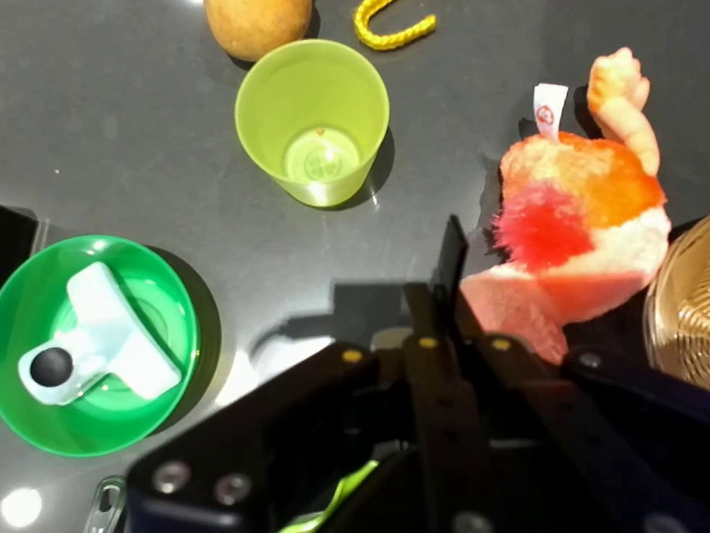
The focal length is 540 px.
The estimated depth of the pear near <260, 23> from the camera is 32.2 centimeters.
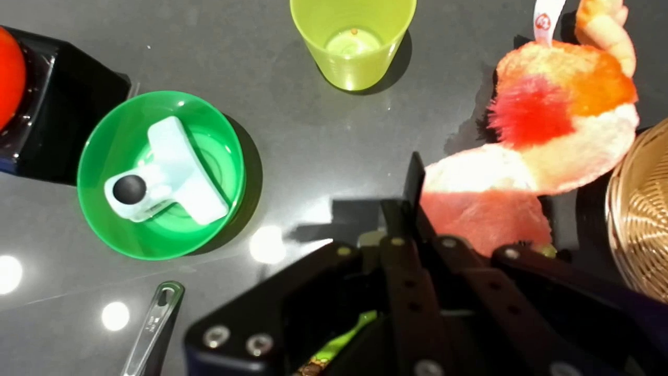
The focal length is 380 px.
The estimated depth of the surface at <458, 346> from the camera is 8.4 centimeters.
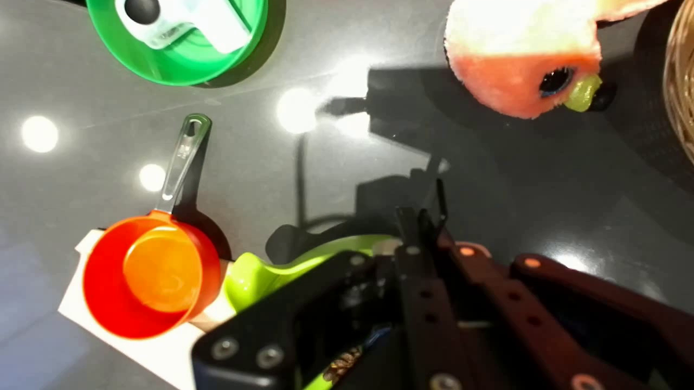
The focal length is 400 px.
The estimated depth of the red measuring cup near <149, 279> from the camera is 34.1 centimeters.
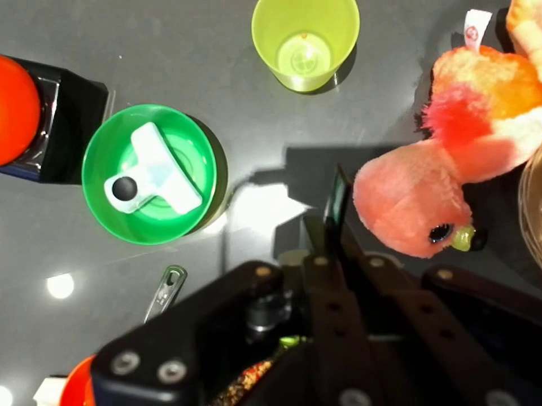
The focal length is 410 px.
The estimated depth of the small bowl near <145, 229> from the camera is 38.2 centimeters.
